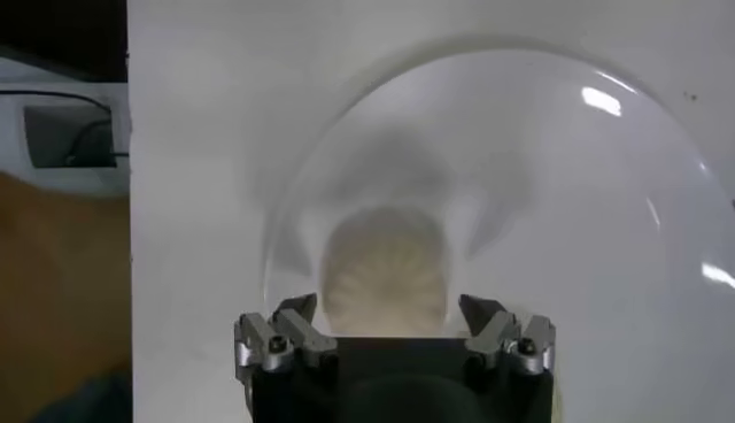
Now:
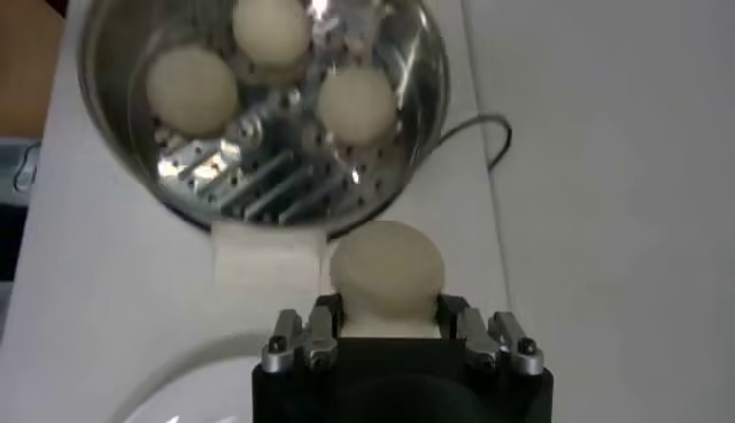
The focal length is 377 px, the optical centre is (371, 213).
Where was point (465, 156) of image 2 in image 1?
out of view
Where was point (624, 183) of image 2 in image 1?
out of view
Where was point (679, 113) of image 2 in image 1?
out of view
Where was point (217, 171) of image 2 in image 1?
out of view
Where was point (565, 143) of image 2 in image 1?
out of view
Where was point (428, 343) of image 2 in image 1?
on the gripper
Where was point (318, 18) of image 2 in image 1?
out of view
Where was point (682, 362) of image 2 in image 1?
out of view
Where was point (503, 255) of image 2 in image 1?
out of view
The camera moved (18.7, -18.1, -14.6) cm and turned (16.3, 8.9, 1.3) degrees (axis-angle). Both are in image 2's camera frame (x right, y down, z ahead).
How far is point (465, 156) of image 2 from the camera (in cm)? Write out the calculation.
Same point in image 1: out of view, so can't triangulate
Depth ≈ 55.5 cm
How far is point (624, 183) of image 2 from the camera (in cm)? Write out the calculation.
Same point in image 1: out of view, so can't triangulate
Depth ≈ 59.5 cm
